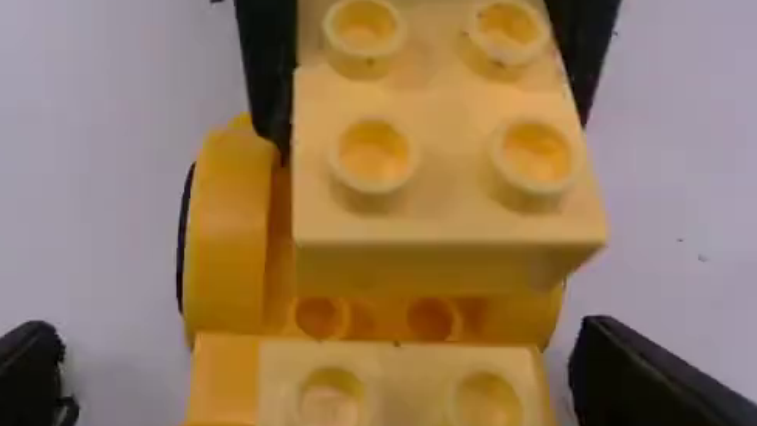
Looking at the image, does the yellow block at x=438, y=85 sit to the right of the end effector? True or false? true
